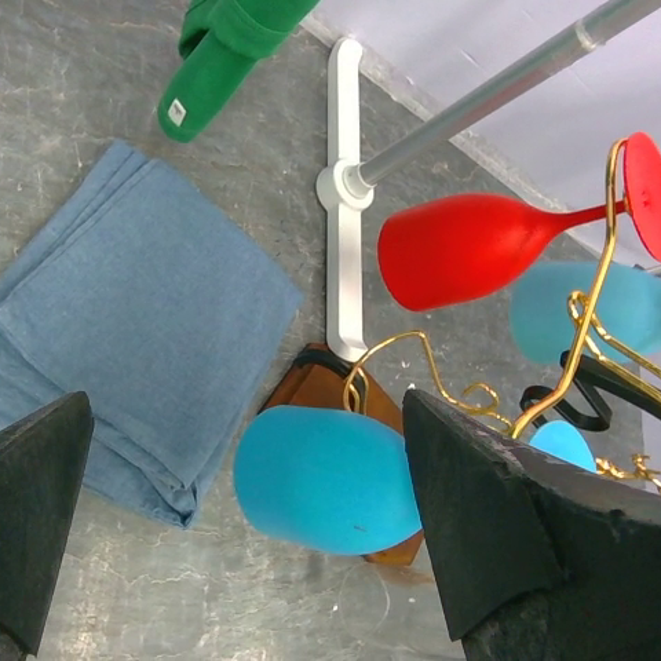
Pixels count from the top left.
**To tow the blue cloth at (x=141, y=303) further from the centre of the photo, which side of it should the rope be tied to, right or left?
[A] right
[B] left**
B

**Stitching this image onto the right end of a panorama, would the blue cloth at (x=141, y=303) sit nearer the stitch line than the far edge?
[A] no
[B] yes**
B

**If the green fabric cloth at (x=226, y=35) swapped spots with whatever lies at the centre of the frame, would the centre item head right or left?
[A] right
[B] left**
B

